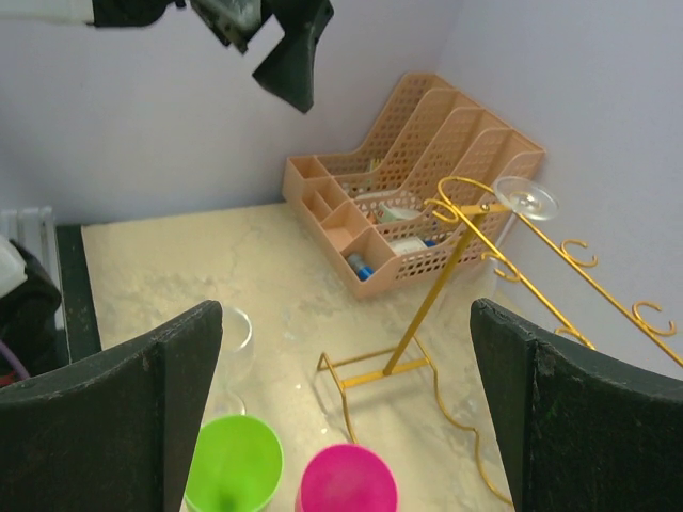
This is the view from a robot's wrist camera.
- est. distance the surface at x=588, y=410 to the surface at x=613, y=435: 0.007 m.
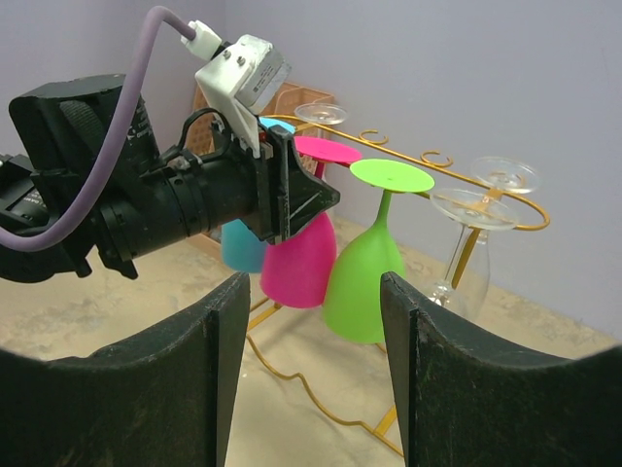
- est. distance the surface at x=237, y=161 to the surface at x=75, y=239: 0.122 m.
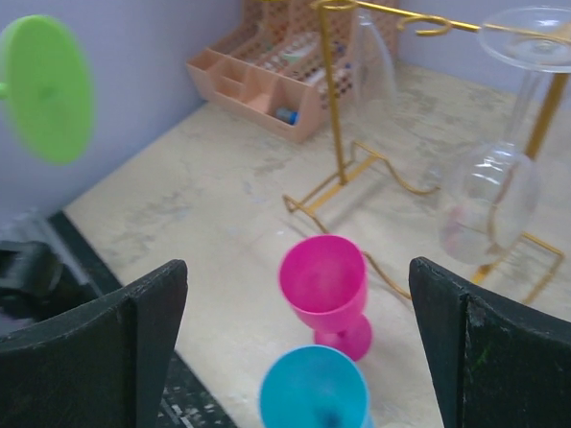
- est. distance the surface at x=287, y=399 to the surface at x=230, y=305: 0.231 m.
